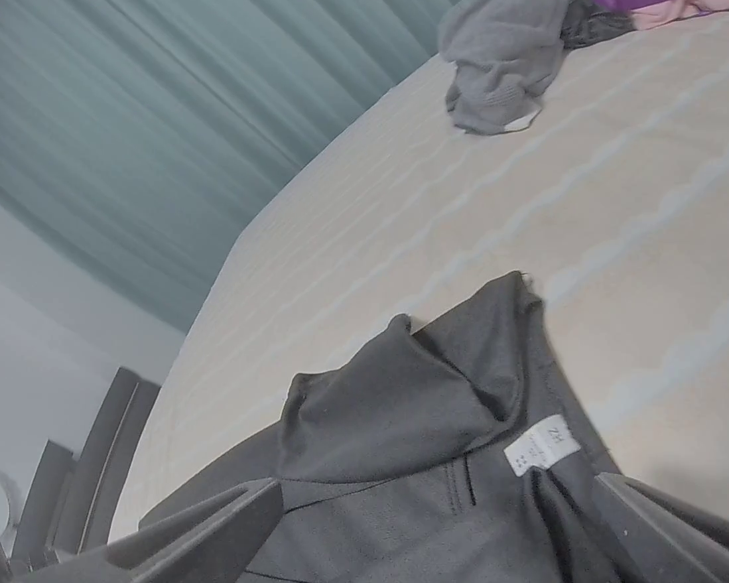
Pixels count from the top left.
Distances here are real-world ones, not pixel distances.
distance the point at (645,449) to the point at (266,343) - 44 cm
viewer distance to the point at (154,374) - 240 cm
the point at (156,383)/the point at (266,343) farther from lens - the point at (156,383)
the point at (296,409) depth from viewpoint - 27 cm
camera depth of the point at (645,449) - 10 cm
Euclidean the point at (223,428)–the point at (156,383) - 243 cm
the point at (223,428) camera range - 42 cm
